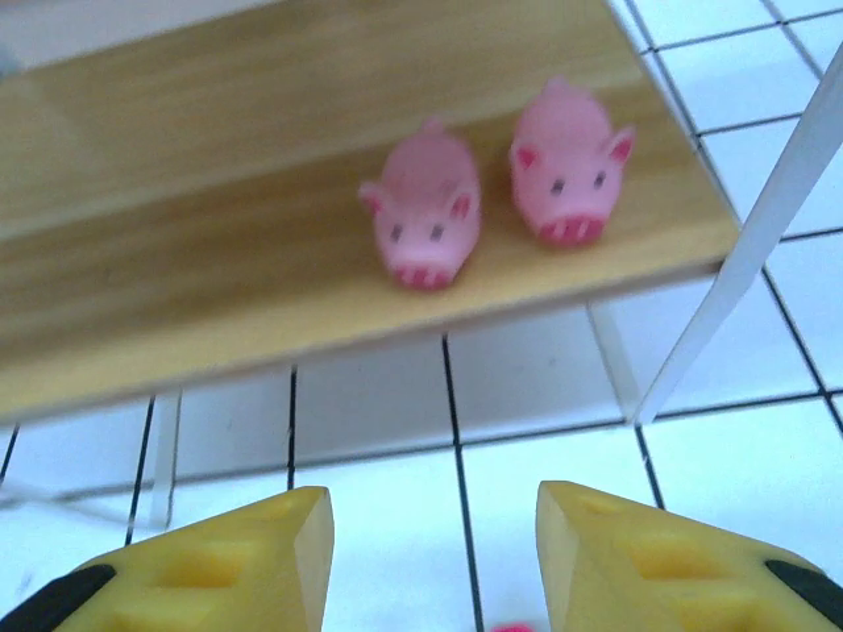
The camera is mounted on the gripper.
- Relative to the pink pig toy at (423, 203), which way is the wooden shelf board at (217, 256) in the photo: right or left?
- left
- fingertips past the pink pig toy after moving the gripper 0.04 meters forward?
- no
